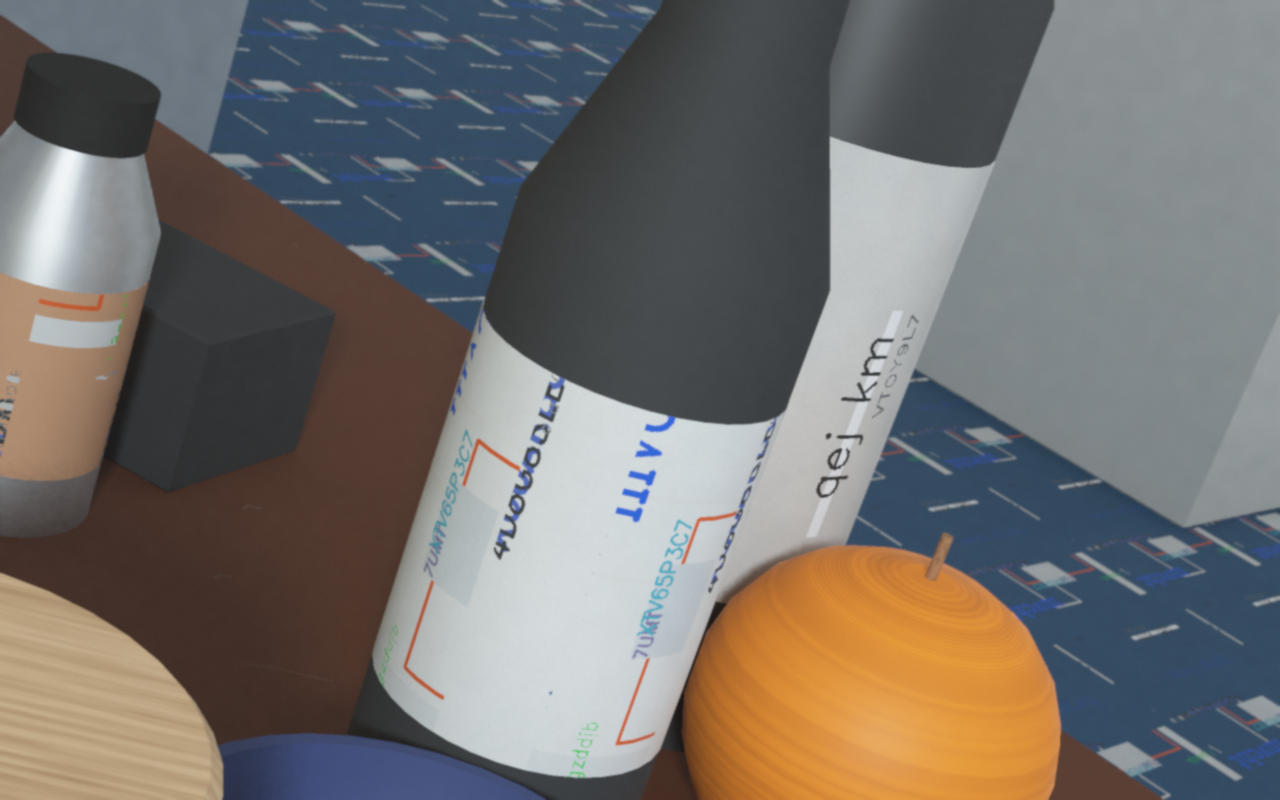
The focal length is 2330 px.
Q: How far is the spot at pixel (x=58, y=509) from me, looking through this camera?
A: 0.540 m
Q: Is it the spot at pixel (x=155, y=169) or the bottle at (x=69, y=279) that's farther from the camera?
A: the spot at pixel (x=155, y=169)
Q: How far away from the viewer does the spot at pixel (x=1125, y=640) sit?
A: 2.914 m
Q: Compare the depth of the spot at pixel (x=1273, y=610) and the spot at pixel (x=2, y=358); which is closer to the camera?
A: the spot at pixel (x=2, y=358)
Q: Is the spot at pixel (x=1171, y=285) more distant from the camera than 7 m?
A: no
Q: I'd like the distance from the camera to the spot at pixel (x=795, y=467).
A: 0.518 m
